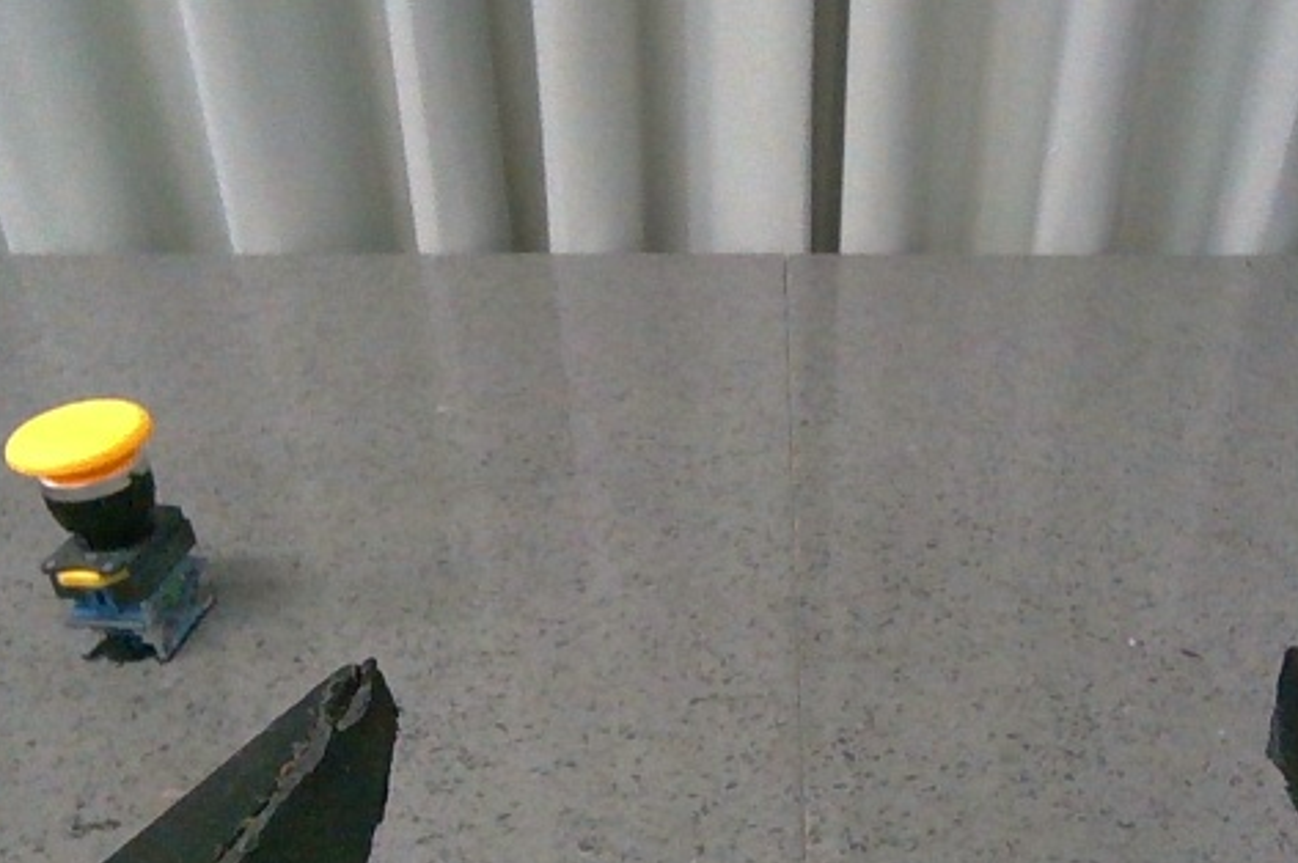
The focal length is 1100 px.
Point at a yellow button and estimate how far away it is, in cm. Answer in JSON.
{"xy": [86, 438], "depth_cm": 32.1}
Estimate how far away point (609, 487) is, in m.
0.436
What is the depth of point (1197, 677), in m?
0.340
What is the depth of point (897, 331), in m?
0.562
